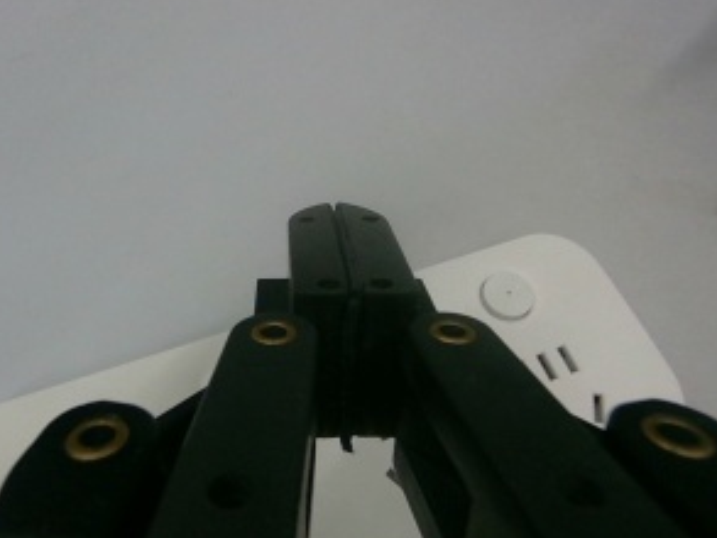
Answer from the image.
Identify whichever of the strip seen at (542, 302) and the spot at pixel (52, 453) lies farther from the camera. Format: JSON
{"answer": "strip seen at (542, 302)"}
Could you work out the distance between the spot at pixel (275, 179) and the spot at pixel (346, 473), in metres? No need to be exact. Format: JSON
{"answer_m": 0.12}
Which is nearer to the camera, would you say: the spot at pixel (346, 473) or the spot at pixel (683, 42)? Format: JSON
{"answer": "spot at pixel (346, 473)"}
